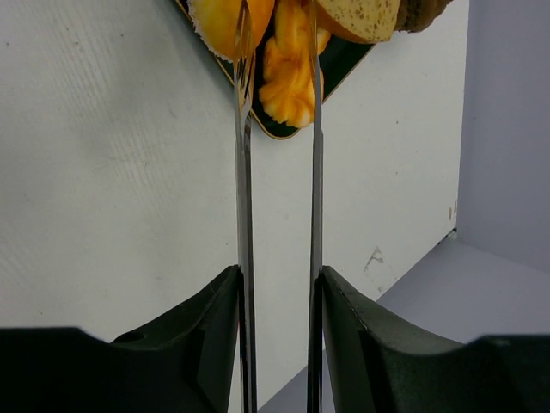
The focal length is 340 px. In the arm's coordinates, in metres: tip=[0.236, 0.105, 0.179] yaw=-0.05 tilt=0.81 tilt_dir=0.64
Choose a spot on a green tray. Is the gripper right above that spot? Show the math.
Green tray: pixel (342, 55)
Going straight down, the gripper lands at: (147, 171)
Error right in the image ≈ 0.214 m
Error up in the image ≈ 0.089 m
Image right, in the arm's axes = (cos(yaw), sin(yaw)) = (cos(-0.05), sin(-0.05)) = (0.999, -0.050)
Image up, in the arm's axes = (-sin(yaw), cos(yaw)) = (0.050, 0.999)
Move = error right × image right + error up × image up = 0.214 × (0.999, -0.050) + 0.089 × (0.050, 0.999) = (0.218, 0.078) m
Goal = tip + move = (0.236, 0.105) + (0.218, 0.078) = (0.454, 0.183) m
Distance to move = √(0.218² + 0.078²) = 0.232 m
Lined up (within 0.02 m)? 0.232 ≥ 0.02, so no
